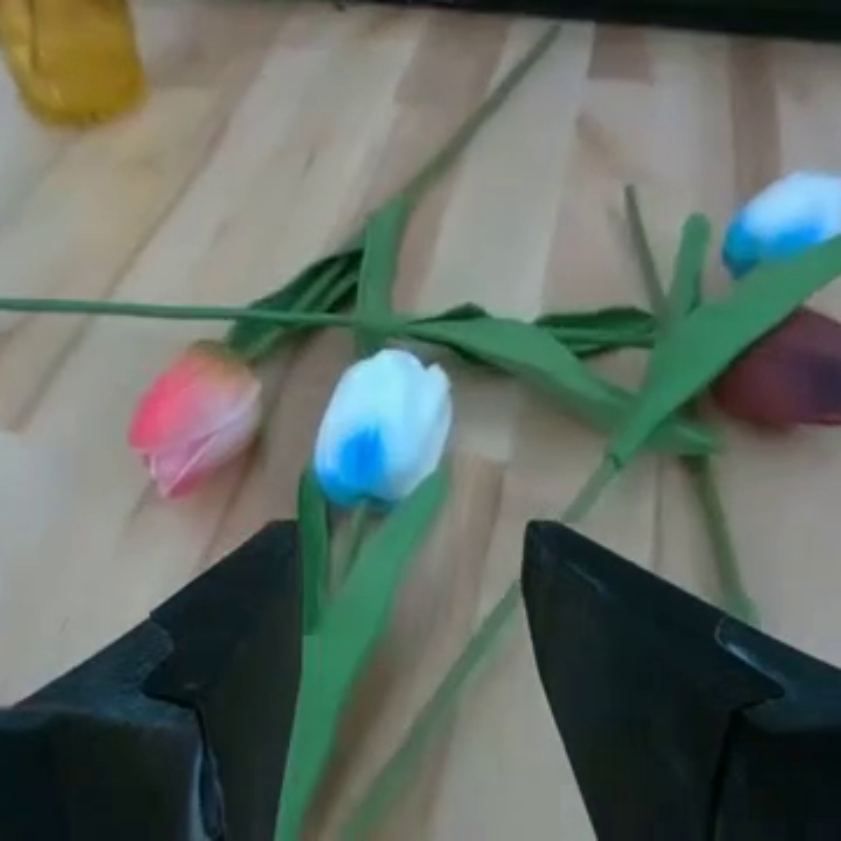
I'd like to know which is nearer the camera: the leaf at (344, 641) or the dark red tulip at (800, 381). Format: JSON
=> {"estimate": "leaf"}
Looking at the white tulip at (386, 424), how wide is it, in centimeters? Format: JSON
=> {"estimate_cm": 3}
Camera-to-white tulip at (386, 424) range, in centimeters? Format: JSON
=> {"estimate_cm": 20}
